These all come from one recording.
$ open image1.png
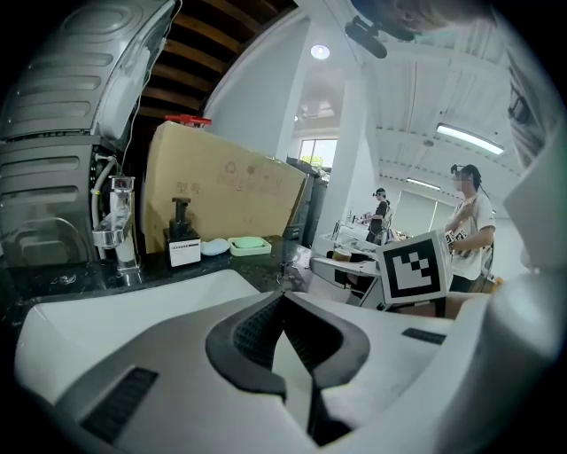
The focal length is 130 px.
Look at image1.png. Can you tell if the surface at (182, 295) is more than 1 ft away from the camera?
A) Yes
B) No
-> B
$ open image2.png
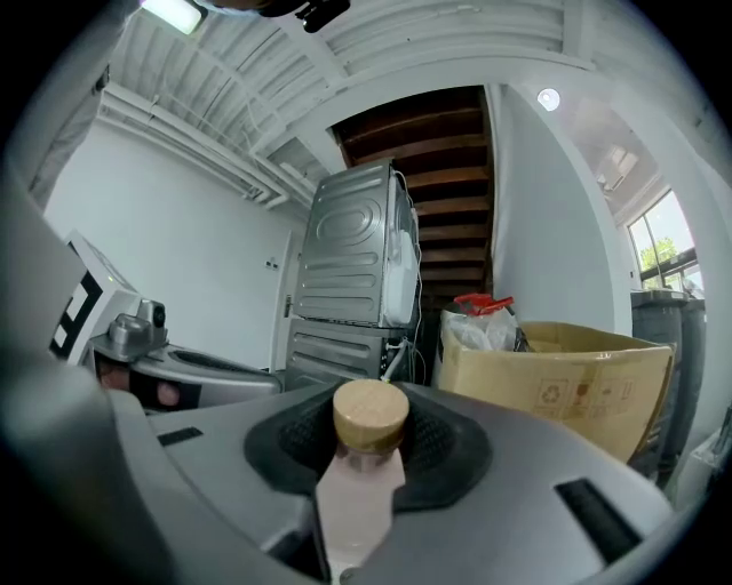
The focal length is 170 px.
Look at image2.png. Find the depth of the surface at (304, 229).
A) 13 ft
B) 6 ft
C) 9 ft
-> C
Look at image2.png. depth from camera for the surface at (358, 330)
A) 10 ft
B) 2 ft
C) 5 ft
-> B
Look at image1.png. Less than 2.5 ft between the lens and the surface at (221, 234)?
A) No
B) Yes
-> B
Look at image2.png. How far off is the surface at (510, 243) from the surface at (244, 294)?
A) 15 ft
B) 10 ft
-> B
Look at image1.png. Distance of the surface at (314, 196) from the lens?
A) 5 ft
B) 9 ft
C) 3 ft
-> A
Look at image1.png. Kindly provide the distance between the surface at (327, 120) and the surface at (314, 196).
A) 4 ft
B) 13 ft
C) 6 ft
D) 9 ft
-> D
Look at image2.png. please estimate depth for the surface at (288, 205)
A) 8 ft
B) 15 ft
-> A
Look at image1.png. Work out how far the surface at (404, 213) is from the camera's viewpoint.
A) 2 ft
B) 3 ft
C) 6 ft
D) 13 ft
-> D
